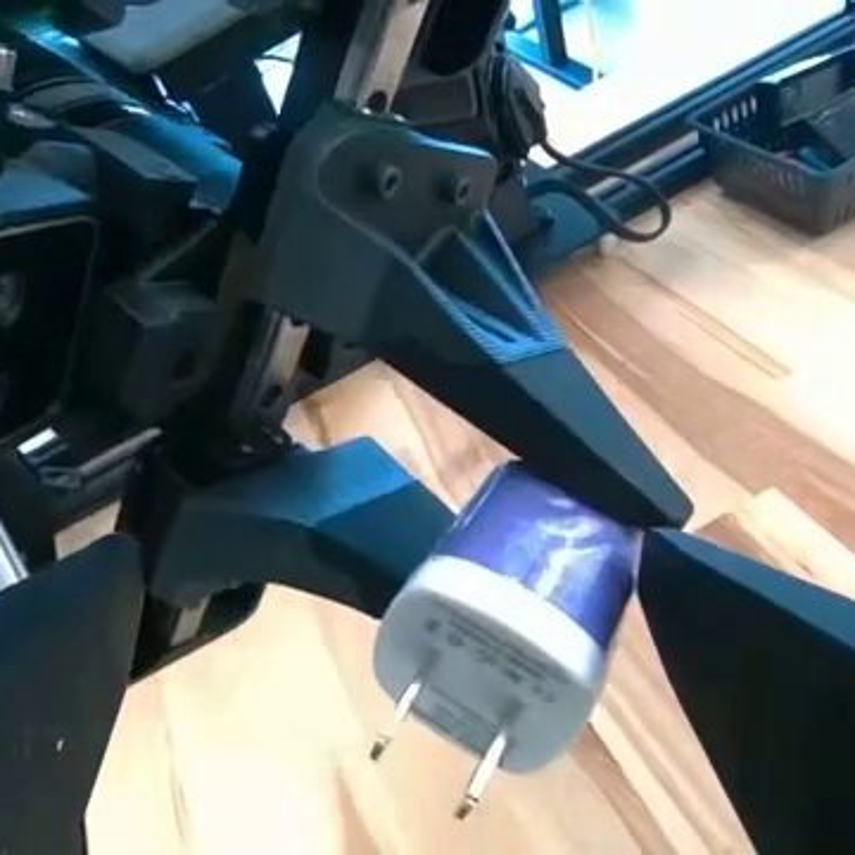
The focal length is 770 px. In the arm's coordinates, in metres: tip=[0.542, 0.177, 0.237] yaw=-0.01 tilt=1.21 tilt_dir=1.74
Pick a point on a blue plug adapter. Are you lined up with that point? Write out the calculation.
Blue plug adapter: at (509, 604)
Spot straight below the gripper: (411, 561)
Gap right in the image ≈ 0.012 m
Gap up in the image ≈ -0.009 m
Image right, in the arm's axes = (cos(yaw), sin(yaw)) = (cos(-0.01), sin(-0.01)) = (1.000, -0.010)
Image up, in the arm's axes = (-sin(yaw), cos(yaw)) = (0.010, 1.000)
Move = gap right · image right + gap up · image up = 0.012 · (1.000, -0.010) + (-0.009) · (0.010, 1.000) = (0.012, -0.009) m
Target = tip + move = (0.542, 0.177) + (0.012, -0.009) = (0.554, 0.168) m
Length of the move = √(0.012² + (-0.009)²) = 0.015 m
Lined up (within 0.02 m)? 0.015 < 0.02, so yes
